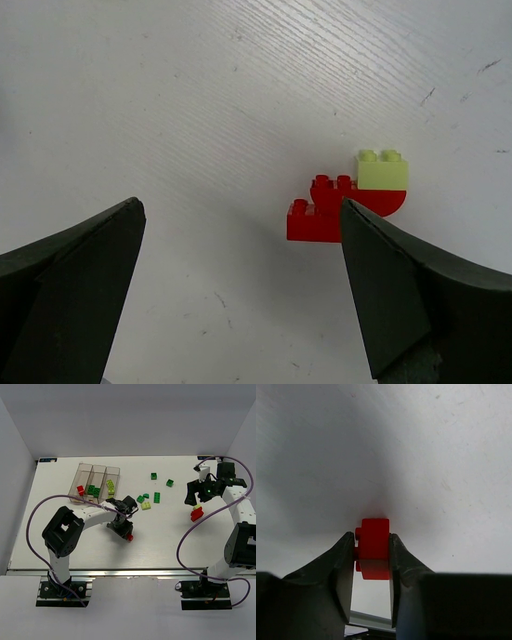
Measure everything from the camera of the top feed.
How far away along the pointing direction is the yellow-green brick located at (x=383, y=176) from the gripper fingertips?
That'd be 2.6in.

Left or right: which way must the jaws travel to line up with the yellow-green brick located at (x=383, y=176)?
Right, as far as I can tell.

